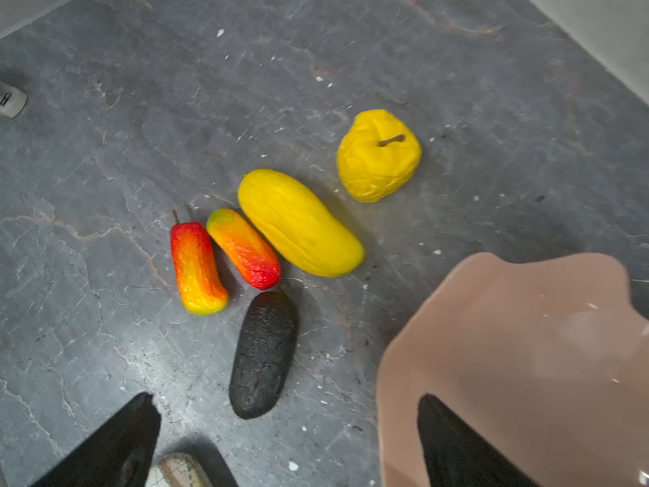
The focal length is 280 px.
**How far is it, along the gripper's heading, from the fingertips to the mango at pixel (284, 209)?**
The mango at pixel (284, 209): 15.7 cm.

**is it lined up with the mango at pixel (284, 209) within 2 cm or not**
Yes

